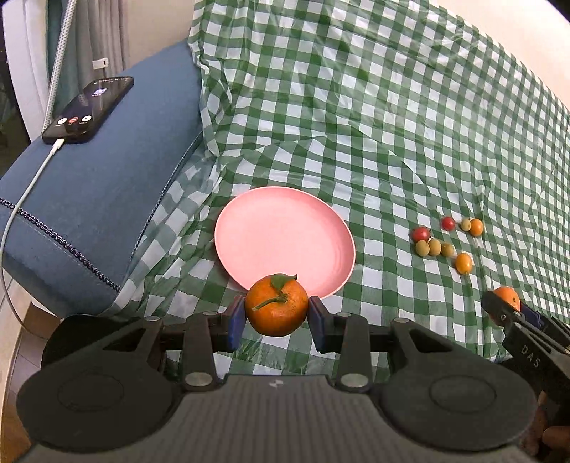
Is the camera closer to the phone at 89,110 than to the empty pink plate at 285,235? Yes
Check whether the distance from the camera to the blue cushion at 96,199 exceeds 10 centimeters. Yes
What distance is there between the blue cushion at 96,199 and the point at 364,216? 41.0 centimeters
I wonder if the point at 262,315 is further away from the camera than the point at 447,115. No
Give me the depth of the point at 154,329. 8.3 centimeters
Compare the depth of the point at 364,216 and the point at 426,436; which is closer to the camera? The point at 426,436
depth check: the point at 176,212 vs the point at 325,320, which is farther The point at 176,212
